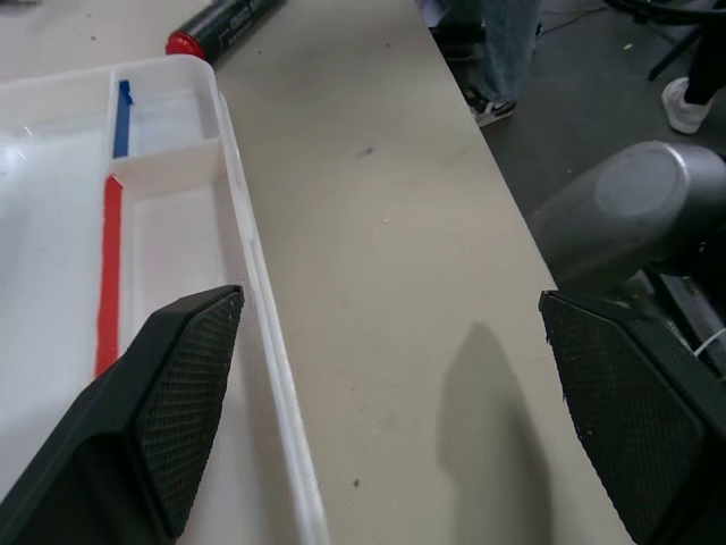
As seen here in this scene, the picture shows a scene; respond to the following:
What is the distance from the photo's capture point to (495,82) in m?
1.174

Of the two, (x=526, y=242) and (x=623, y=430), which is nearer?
(x=623, y=430)

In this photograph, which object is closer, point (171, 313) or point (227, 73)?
point (171, 313)

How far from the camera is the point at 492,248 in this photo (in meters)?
0.145

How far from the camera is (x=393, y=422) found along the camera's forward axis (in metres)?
0.112

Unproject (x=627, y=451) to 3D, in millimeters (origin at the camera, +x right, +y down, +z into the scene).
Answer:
(42, 28, 70)

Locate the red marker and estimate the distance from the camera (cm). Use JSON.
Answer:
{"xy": [220, 19], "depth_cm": 20.4}

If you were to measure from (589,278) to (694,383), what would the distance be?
1.155ft

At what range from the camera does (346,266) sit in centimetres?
14.0

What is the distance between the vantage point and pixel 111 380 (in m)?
0.063

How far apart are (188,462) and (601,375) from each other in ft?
0.234

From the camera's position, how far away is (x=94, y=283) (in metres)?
0.133

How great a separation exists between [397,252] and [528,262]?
41 mm

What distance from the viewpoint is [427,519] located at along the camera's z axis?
0.099 metres

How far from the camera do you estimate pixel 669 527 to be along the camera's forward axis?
0.062 metres

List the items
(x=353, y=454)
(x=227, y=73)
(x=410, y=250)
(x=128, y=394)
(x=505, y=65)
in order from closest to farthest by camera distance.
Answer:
(x=128, y=394) → (x=353, y=454) → (x=410, y=250) → (x=227, y=73) → (x=505, y=65)

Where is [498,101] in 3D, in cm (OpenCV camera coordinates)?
(37.5, -47.0, 121.4)

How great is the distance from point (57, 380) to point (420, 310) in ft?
0.323
